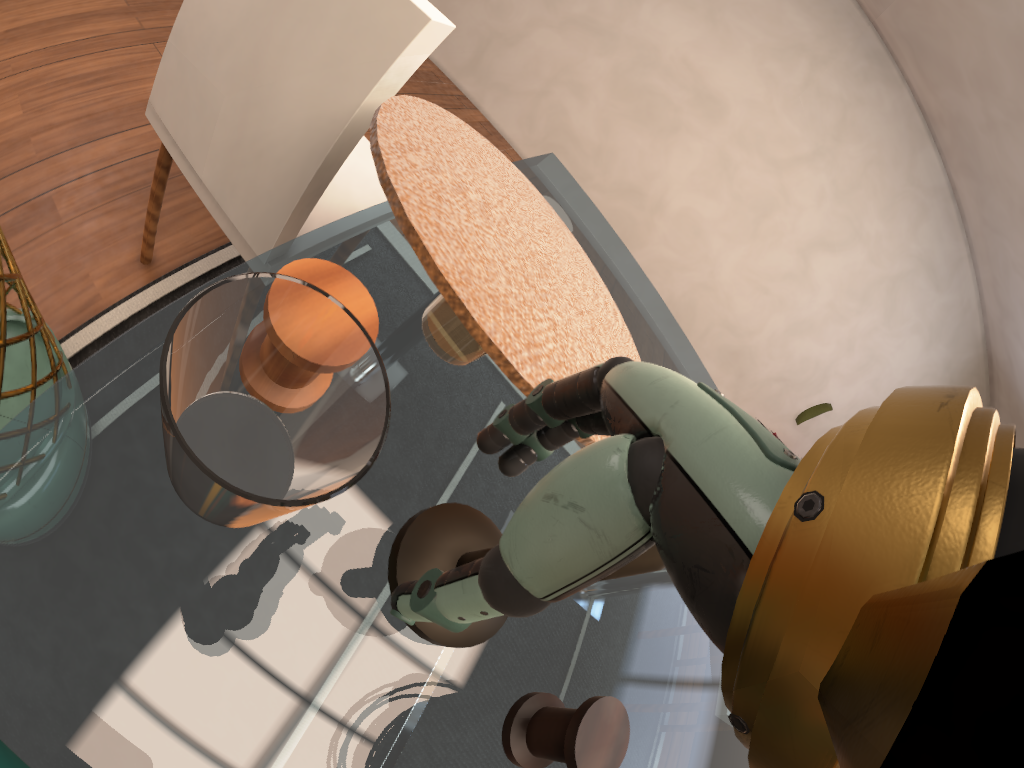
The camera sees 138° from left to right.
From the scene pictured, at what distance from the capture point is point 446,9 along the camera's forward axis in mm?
2269

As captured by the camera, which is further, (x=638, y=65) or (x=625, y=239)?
(x=625, y=239)

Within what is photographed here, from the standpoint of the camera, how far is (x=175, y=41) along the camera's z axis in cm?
35.4

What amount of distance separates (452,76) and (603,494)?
11.352 feet

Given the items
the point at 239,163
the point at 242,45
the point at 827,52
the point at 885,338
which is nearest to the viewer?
the point at 242,45

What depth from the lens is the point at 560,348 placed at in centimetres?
31.9

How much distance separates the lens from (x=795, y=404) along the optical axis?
3.075m

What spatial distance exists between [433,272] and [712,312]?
125.57 inches

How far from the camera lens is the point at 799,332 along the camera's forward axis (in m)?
2.754

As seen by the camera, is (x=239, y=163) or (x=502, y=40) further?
(x=502, y=40)

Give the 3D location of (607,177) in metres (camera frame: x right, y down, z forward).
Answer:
(0.672, -1.453, 2.699)

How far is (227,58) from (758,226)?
10.037 ft

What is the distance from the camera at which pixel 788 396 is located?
10.056ft

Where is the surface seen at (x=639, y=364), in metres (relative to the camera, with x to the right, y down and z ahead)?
(0.034, -0.005, 0.108)

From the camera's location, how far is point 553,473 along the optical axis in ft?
0.277

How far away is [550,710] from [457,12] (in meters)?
3.613

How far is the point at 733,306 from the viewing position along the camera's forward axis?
2871 mm

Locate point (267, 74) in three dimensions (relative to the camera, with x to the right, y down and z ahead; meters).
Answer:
(-0.301, -0.380, 0.363)

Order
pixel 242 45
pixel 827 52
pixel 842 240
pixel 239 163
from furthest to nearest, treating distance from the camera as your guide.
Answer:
pixel 842 240, pixel 827 52, pixel 239 163, pixel 242 45

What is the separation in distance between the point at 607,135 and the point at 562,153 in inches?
13.91

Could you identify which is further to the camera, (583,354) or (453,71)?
(453,71)

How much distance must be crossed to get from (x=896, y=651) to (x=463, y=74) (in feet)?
11.354

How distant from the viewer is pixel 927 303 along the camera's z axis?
2136mm
